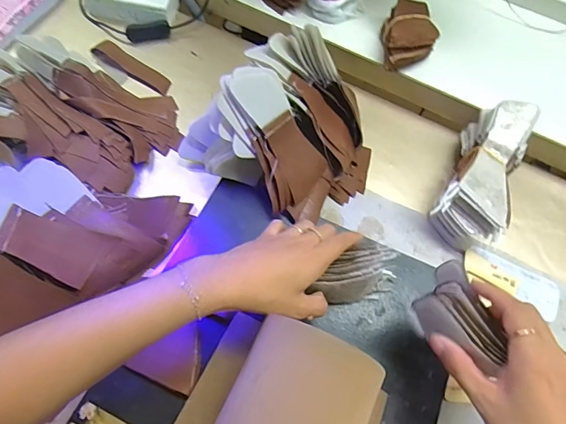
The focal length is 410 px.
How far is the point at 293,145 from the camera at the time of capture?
43.6 cm

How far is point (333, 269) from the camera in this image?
38.2 centimetres

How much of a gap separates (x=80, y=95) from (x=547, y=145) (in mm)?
584

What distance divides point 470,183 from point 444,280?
0.13 meters

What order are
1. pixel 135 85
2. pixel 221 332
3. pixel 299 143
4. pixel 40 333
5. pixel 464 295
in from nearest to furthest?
1. pixel 40 333
2. pixel 464 295
3. pixel 221 332
4. pixel 299 143
5. pixel 135 85

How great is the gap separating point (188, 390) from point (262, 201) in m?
0.21

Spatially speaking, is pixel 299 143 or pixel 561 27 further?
pixel 561 27

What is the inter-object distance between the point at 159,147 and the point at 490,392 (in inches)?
16.67

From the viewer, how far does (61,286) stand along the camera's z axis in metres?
0.38

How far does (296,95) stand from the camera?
0.44 meters

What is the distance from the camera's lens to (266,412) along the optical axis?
27.4 cm

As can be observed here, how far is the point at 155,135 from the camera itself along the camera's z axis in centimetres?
51.0

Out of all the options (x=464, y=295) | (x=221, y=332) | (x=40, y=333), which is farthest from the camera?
(x=221, y=332)

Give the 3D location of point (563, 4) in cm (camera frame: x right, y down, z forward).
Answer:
(39.2, -29.1, 57.2)

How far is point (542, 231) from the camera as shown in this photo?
49.3cm

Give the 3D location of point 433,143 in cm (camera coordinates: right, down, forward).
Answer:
(19.7, -9.0, 53.3)

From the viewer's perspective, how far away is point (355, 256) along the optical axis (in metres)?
0.39

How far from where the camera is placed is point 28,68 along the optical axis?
0.49 metres

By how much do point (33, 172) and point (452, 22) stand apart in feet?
1.94

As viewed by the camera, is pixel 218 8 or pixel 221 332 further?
pixel 218 8

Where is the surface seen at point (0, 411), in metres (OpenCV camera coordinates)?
(-0.177, 0.125, 0.256)

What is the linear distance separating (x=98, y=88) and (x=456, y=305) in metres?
0.46

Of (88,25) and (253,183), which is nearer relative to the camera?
(253,183)
